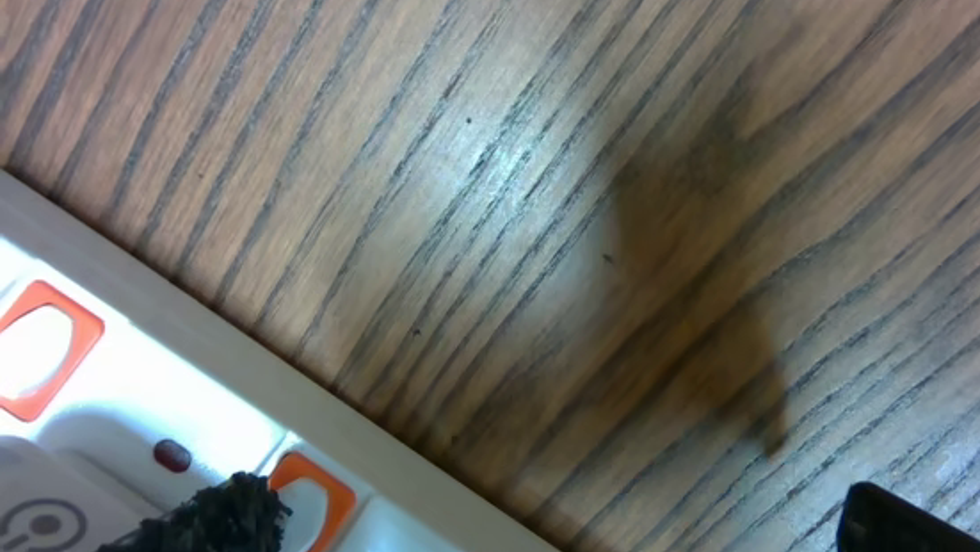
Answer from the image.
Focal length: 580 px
Query: Distance the end effector must still advance to draw even with the orange-red switch near <310, 513>?
Result: ~5 millimeters
Query: Horizontal and vertical move so the jaws point at the socket strip near <105, 408>?
Result: Left 80 millimeters / up 12 millimeters
Query: Estimate the sideways and vertical offset of the orange-red switch near <310, 513> from the gripper's line of sight.
Result: Left 45 millimeters / down 7 millimeters
Query: Depth estimate for the socket strip near <105, 408>, please.
Result: ~100 millimeters
